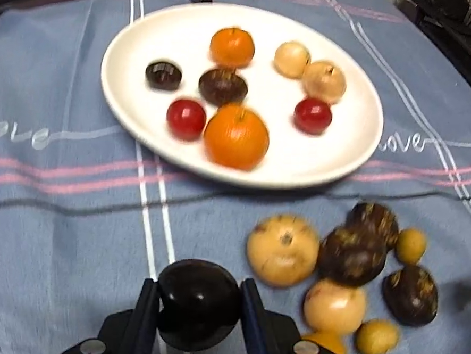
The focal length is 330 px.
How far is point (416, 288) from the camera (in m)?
0.184
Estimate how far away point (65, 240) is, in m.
0.201
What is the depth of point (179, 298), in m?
0.108
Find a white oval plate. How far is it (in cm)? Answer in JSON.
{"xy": [175, 35], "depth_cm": 31.4}
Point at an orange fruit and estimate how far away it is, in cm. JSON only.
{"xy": [237, 133], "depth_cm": 20.9}
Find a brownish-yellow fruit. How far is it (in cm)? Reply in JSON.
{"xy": [282, 246], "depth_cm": 18.8}
